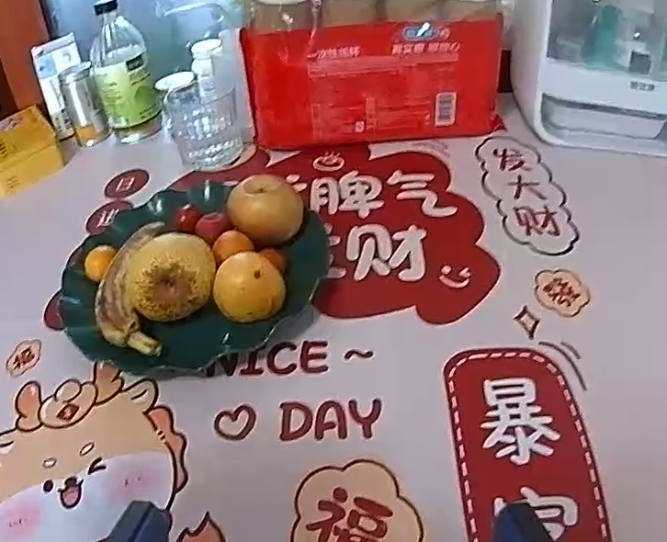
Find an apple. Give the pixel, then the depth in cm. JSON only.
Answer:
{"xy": [265, 209], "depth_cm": 47.2}

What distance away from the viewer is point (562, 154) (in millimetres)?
627

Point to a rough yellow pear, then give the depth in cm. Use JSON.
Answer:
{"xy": [172, 276], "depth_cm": 40.8}

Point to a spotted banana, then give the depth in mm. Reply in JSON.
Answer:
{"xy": [121, 299], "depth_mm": 429}

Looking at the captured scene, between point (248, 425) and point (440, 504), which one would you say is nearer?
point (440, 504)

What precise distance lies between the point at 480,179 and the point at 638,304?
8.74 inches

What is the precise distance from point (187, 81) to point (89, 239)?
11.49 inches

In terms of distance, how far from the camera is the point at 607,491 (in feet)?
1.036

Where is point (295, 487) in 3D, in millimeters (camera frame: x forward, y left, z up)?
(337, 24, -137)

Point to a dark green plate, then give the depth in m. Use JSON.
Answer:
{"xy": [199, 345], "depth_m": 0.421}

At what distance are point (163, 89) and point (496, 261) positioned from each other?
0.480m

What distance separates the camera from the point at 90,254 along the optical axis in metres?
0.484

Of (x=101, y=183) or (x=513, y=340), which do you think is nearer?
(x=513, y=340)

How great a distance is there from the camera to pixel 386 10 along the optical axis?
1.807 ft

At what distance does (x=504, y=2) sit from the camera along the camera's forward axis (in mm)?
575

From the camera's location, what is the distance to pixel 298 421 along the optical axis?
0.375 metres

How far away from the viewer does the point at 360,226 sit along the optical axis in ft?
1.752

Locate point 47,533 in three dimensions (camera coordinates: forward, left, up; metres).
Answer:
(0.315, 0.197, -0.171)

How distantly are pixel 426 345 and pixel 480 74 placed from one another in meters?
0.349

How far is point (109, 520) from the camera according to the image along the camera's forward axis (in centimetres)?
32.2
